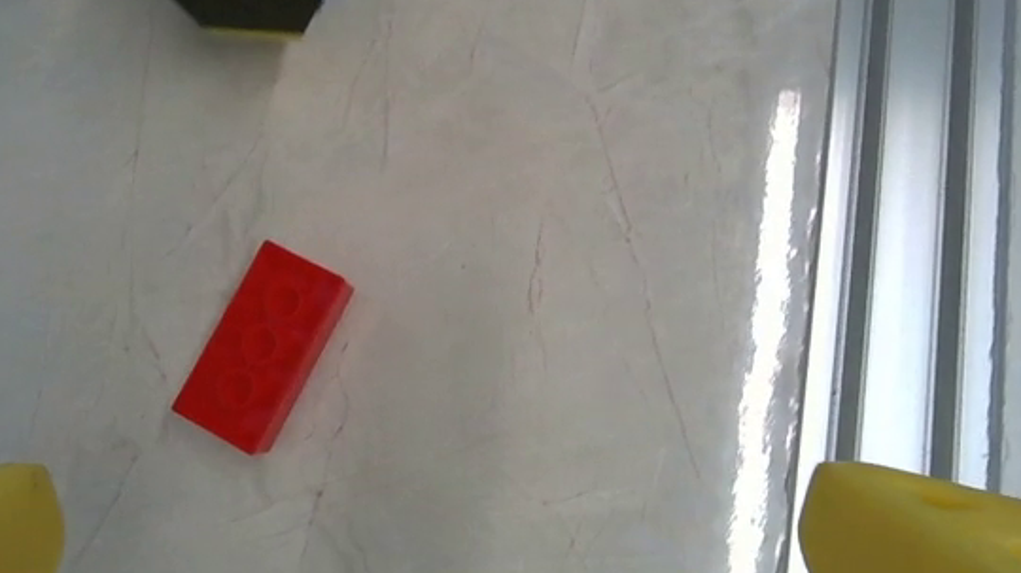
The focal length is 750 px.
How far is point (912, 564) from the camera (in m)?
0.074
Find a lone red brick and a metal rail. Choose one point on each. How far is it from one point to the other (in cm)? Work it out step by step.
Lone red brick: pixel (259, 345), depth ≈ 24.4 cm
Metal rail: pixel (927, 146), depth ≈ 26.3 cm
Offset in the image plane ≈ 24.4 cm
Depth offset = 26.3 - 24.4 = 1.9 cm
Total distance = sqrt(offset in the image plane^2 + depth offset^2) = sqrt(24.4^2 + 1.9^2) = 24.5 cm
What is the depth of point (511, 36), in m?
0.289
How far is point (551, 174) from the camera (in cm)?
27.3
